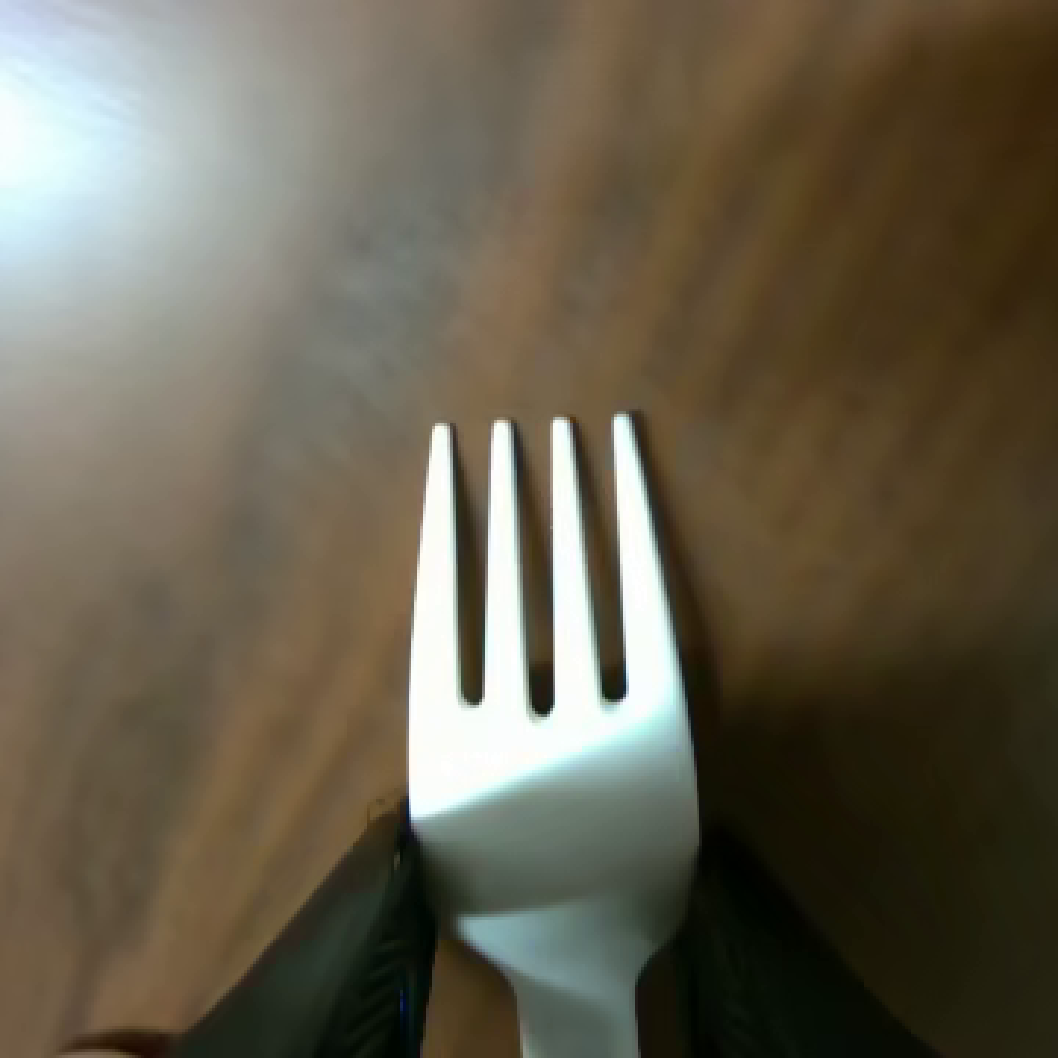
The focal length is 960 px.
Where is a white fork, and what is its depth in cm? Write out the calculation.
Location: (551, 794)
Endpoints: (409, 749), (688, 732)
Span in pixels = sqrt((688 - 409)^2 + (749 - 732)^2) = 280 px
Real span: about 2.6 cm
Depth = focal length * real span / span in pixels = 960 * 2.6 / 280 = 8.9 cm
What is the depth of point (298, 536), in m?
0.087
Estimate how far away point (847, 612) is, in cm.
9.2
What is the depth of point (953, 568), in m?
0.091
